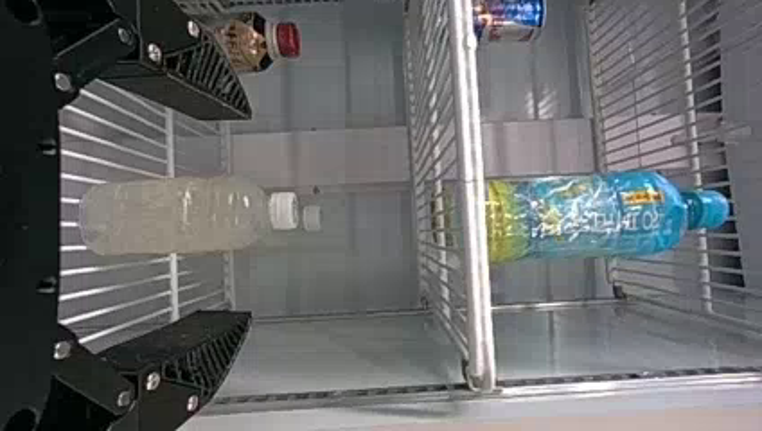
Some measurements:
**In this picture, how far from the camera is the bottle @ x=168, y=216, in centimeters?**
The depth is 28.7 cm.

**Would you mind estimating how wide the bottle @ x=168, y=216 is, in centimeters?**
I'd put it at 5.7 cm.

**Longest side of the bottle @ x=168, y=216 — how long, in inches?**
6.3 in, roughly.

